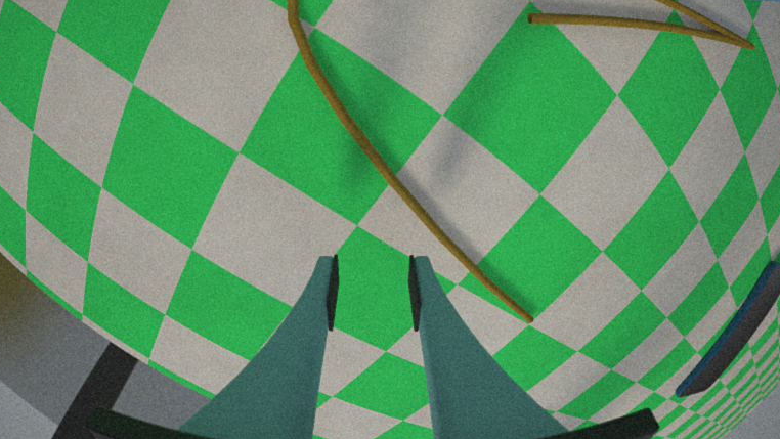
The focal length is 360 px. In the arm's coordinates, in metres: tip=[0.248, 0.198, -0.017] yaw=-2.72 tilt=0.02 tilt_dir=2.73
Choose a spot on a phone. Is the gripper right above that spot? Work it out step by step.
Phone: pixel (737, 330)
Where the gripper would land: (373, 244)
Offset right in the image ≈ 0.293 m
Offset up in the image ≈ -0.095 m
Image right, in the arm's axes = (cos(yaw), sin(yaw)) = (cos(-2.72), sin(-2.72)) = (-0.912, -0.409)
Image up, in the arm's axes = (-sin(yaw), cos(yaw)) = (0.409, -0.912)
Move = offset right * image right + offset up * image up = 0.293 * (-0.912, -0.409) + (-0.095) * (0.409, -0.912) = (-0.306, -0.033) m
Goal = tip + move = (0.248, 0.198) + (-0.306, -0.033) = (-0.058, 0.165) m
Length of the move = sqrt((-0.306)^2 + (-0.033)^2) = 0.308 m
Lined up (within 0.02 m)? 0.308 >= 0.02, so no
